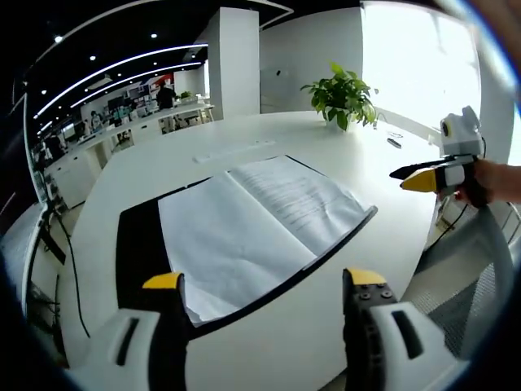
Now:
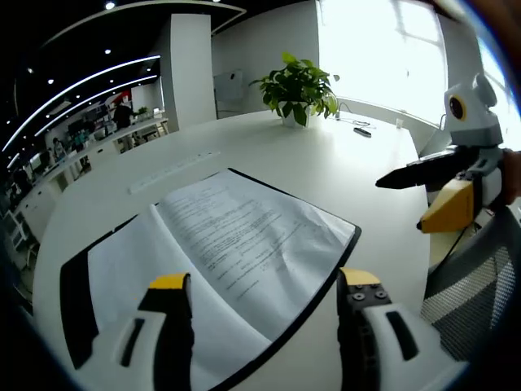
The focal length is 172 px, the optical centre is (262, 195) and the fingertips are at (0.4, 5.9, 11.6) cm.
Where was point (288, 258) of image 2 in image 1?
[329, 213]
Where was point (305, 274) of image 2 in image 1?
[340, 223]
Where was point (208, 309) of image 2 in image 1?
[277, 235]
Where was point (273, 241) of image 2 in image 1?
[319, 203]
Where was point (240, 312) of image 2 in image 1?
[298, 237]
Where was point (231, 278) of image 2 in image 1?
[293, 218]
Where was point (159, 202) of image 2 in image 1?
[231, 170]
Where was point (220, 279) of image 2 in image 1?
[285, 218]
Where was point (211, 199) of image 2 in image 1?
[274, 173]
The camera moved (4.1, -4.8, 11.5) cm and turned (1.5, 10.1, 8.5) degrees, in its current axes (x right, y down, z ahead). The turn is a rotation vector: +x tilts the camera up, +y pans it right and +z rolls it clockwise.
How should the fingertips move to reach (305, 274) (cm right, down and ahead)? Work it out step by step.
In image 1: (340, 223)
Lens distortion: too large to triangulate
Depth: about 16.7 cm
Right of the camera: about 4.6 cm
Down from the camera: about 8.6 cm
Offset = (right, down, depth) - fingertips = (4.6, 8.6, 16.7) - (0.4, 5.9, 11.6) = (4.2, 2.7, 5.1) cm
Would closing now pinch that exact spot? no
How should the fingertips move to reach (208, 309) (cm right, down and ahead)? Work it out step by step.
In image 1: (277, 235)
Lens distortion: too large to triangulate
Depth: about 13.7 cm
Right of the camera: about -5.4 cm
Down from the camera: about 11.4 cm
Offset = (right, down, depth) - fingertips = (-5.4, 11.4, 13.7) - (0.4, 5.9, 11.6) = (-5.8, 5.5, 2.1) cm
Would closing now pinch that exact spot? no
